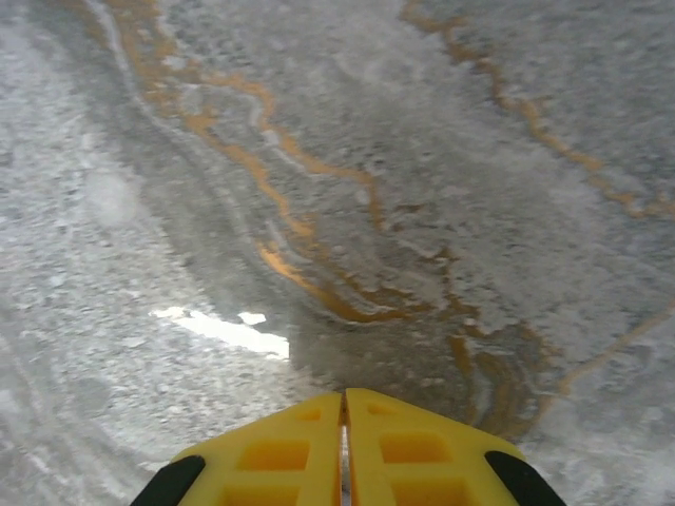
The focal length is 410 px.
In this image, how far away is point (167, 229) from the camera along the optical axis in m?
0.088

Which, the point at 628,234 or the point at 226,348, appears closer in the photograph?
the point at 628,234

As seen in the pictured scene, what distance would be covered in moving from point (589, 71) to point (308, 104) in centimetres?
4.7

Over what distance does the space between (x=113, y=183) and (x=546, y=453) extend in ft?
0.362

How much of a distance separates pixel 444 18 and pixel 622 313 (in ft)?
0.205

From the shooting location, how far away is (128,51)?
7.7 cm

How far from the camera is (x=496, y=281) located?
7.9cm

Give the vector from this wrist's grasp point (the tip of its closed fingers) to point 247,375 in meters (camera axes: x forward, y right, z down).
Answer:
(0.003, -0.023, -0.007)

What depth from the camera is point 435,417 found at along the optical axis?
7.5 cm

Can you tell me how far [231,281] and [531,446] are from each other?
75mm

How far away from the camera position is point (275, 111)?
76mm

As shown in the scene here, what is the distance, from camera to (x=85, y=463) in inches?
4.57

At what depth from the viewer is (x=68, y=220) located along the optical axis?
3.58 inches

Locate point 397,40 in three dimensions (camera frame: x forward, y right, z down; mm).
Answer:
(69, 10, -36)

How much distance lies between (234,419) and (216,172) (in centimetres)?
6.0

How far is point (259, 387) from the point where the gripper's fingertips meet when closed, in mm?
20

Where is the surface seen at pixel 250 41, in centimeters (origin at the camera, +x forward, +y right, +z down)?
(7.3, -1.6, -3.7)

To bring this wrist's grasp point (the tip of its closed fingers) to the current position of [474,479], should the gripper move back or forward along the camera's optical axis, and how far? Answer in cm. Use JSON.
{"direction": "back", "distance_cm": 3.7}

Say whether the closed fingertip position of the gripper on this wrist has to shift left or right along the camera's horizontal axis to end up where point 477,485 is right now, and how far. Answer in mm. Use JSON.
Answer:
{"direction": "right", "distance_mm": 18}

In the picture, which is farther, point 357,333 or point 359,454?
point 357,333

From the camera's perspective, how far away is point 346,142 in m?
0.076

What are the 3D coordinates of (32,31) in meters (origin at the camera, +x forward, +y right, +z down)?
(0.078, -0.059, -0.043)

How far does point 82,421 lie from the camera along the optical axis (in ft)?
0.363

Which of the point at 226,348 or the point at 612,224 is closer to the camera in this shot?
the point at 612,224

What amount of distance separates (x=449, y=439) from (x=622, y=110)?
0.061m
